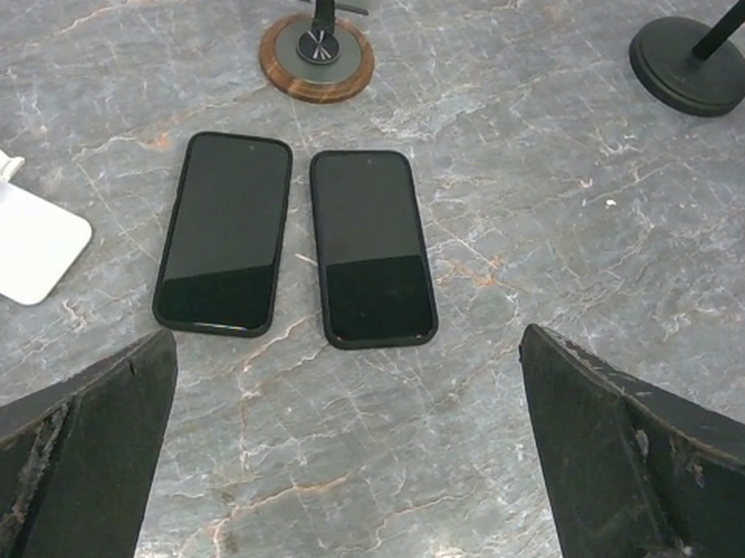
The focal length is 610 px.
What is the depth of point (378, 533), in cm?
34.7
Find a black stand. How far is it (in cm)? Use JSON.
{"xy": [690, 64], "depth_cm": 54.5}
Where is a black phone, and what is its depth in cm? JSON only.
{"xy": [217, 276], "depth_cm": 39.1}
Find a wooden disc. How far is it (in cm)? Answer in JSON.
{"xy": [296, 87], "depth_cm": 47.4}
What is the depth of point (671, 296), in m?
0.451
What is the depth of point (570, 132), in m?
0.508
